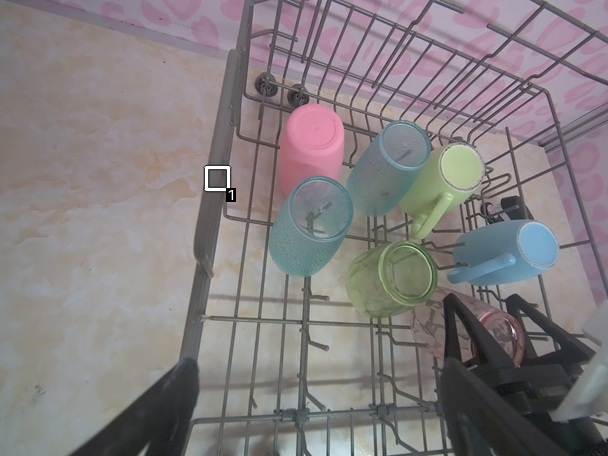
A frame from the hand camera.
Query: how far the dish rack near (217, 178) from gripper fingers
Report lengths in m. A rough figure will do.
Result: 0.10
